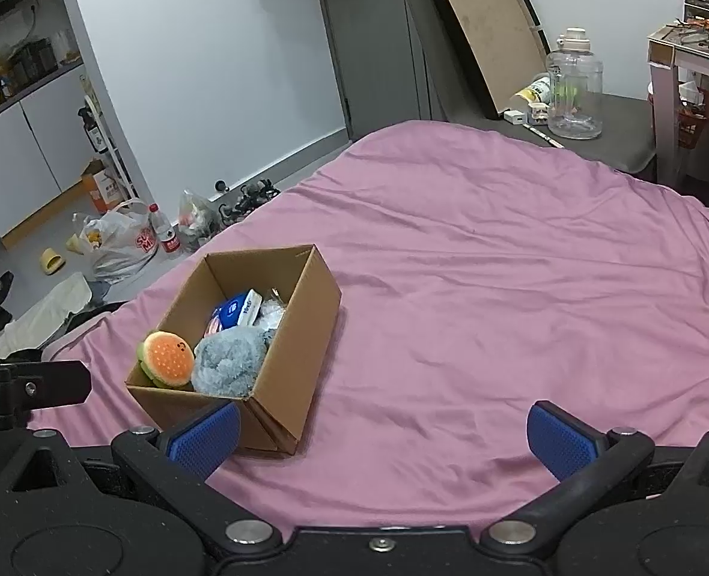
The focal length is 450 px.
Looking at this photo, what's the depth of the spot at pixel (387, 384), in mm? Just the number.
425

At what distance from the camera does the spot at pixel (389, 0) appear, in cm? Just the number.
132.9

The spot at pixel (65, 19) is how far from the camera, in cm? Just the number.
194.9

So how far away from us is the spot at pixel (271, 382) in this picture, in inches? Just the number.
14.1

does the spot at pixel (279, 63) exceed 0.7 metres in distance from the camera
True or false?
true

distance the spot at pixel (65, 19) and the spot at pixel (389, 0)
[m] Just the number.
2.105

